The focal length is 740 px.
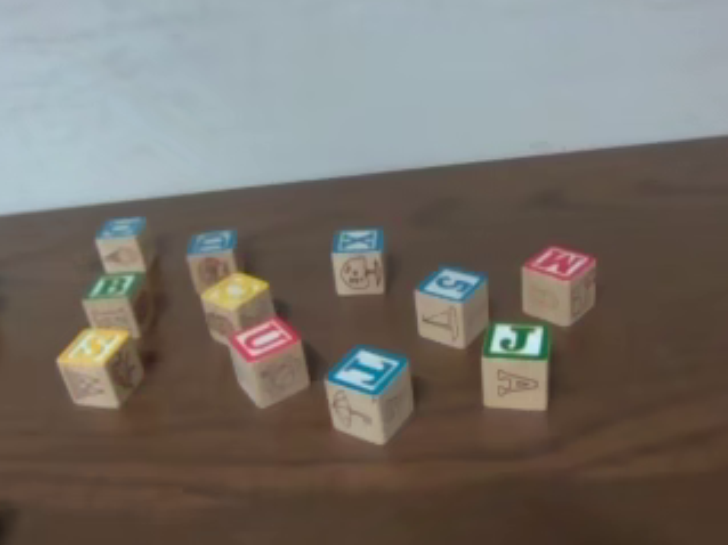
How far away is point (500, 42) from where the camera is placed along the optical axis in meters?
0.570

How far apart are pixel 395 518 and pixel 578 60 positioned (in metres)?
0.409

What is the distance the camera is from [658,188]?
534 mm

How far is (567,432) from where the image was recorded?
0.336 meters

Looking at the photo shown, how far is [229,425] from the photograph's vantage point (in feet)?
1.206

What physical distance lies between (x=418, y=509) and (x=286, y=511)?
5.7 cm

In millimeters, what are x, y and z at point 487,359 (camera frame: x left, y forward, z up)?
(-57, 343, -40)

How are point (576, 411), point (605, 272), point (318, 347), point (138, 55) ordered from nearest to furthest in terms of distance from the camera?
point (576, 411) < point (318, 347) < point (605, 272) < point (138, 55)

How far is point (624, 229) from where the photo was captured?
48.8cm

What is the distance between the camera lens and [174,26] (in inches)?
22.33

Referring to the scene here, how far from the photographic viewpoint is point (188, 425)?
371 millimetres

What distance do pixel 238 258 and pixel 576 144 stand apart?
299mm

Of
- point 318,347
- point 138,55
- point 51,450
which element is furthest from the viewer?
point 138,55

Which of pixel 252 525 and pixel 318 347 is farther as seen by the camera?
pixel 318 347

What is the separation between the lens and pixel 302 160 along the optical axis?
61.9 centimetres

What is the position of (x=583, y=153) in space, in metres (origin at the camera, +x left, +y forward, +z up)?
(-0.177, 0.603, 0.096)

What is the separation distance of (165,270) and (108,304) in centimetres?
8.9

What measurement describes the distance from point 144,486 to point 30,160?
0.389m

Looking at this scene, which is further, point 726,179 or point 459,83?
point 459,83

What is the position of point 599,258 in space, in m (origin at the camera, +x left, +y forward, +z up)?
(-0.146, 0.461, 0.008)

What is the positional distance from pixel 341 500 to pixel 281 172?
1.189 ft

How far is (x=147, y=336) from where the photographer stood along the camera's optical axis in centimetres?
44.8
